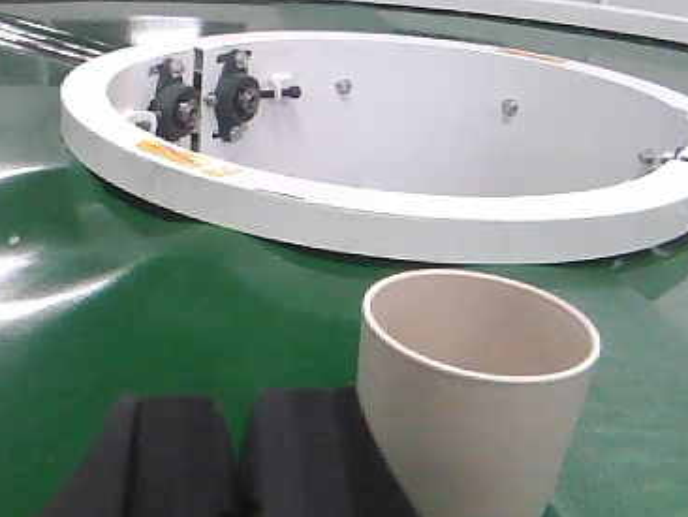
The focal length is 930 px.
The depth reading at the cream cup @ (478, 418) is 28.6 cm.
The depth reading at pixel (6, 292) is 49.9 cm.
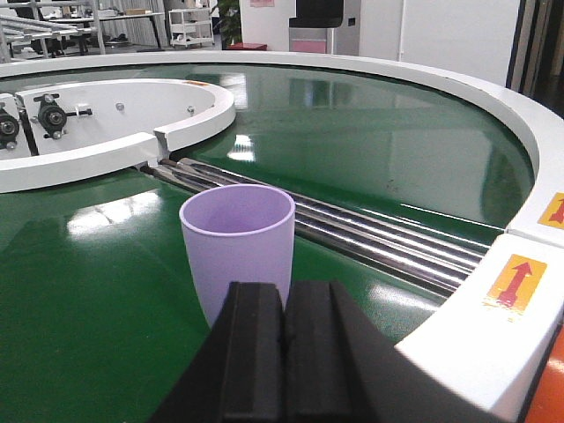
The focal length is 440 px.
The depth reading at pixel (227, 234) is 25.6 cm.
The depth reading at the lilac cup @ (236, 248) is 25.9 cm.
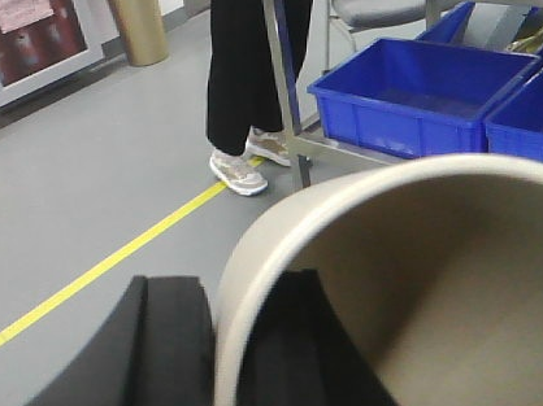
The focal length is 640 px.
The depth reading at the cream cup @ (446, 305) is 15.9 cm.
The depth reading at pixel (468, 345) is 15.5 cm.
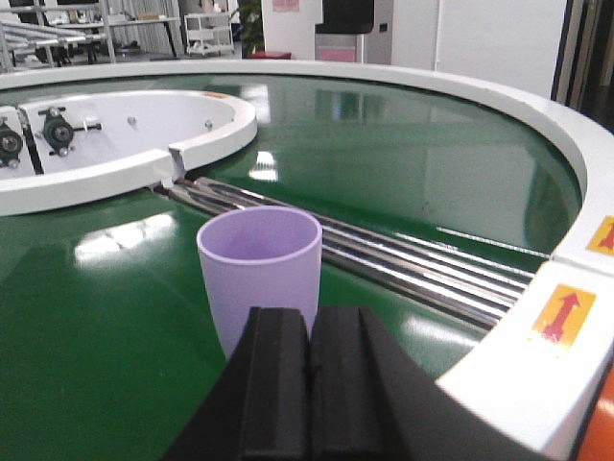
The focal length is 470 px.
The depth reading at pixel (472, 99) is 103.2 cm.
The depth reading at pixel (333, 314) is 11.2 cm.
